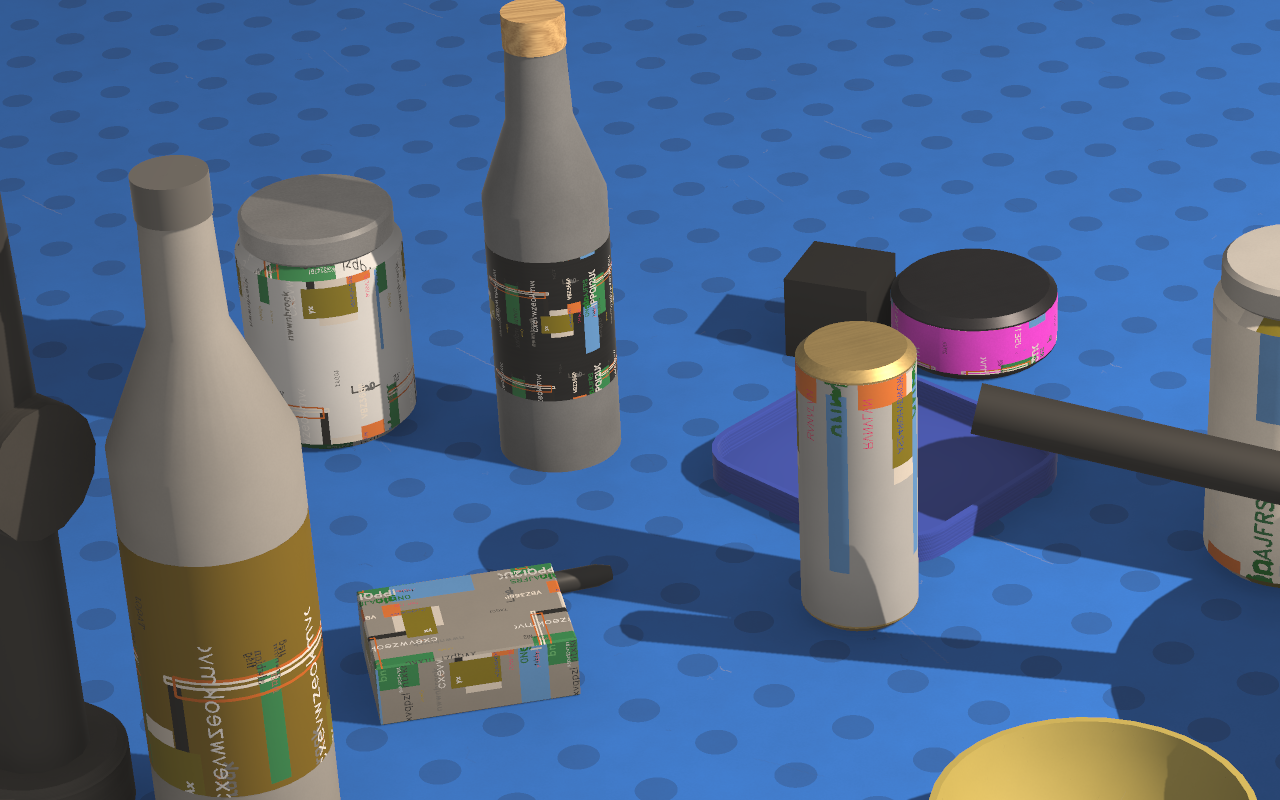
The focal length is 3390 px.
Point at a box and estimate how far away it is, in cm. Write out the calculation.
Pixel: (468, 643)
Edges: (365, 658), (572, 626)
Size in the image = sqrt((572 - 365)^2 + (658 - 626)^2) = 209 px
Physical size ≈ 9.1 cm
Depth = focal length * physical size / size in the image = 3390 * 9.1 / 209 = 147.6 cm
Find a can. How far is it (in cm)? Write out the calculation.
Pixel: (976, 312)
Edges: (891, 314), (1057, 314)
Size in the image = 1057 - 891 = 166 px
Physical size ≈ 8.4 cm
Depth = focal length * physical size / size in the image = 3390 * 8.4 / 166 = 171.5 cm
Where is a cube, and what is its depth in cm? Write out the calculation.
Pixel: (836, 289)
Edges: (784, 299), (890, 299)
Size in the image = 890 - 784 = 106 px
Physical size ≈ 5.5 cm
Depth = focal length * physical size / size in the image = 3390 * 5.5 / 106 = 175.9 cm
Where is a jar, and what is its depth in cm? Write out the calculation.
Pixel: (328, 305)
Edges: (310, 175), (342, 447)
Size in the image = sqrt((342 - 310)^2 + (447 - 175)^2) = 274 px
Physical size ≈ 13.6 cm
Depth = focal length * physical size / size in the image = 3390 * 13.6 / 274 = 168.3 cm
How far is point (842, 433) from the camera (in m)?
1.466
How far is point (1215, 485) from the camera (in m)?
1.402
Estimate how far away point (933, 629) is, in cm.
151.9
